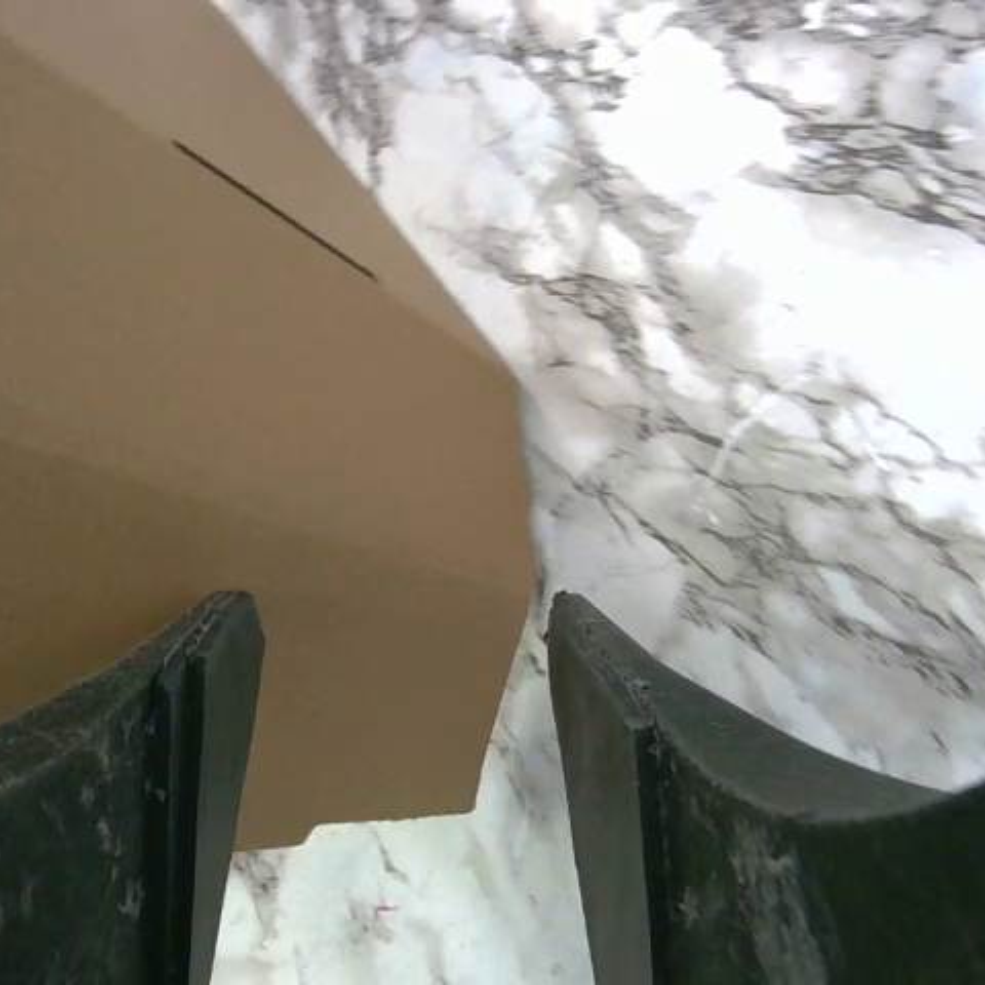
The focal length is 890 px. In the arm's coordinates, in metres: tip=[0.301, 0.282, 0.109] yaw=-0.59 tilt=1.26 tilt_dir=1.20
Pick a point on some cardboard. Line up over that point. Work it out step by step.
Cardboard: at (109, 384)
Going straight down, the gripper lands at: (623, 671)
Gap right in the picture ≈ -0.015 m
Gap up in the picture ≈ 0.026 m
Picture right, in the arm's axes = (cos(yaw), sin(yaw)) = (cos(-0.59), sin(-0.59)) = (0.831, -0.556)
Picture up, in the arm's axes = (-sin(yaw), cos(yaw)) = (0.556, 0.831)
Move = gap right × picture right + gap up × picture up = -0.015 × (0.831, -0.556) + 0.026 × (0.556, 0.831) = (0.002, 0.030) m
New position = tip + move = (0.301, 0.282) + (0.002, 0.030) = (0.303, 0.312) m
Length of the move = √(0.002² + 0.030²) = 0.030 m
Already lined up (within 0.02 m)? 0.030 ≥ 0.02, so no
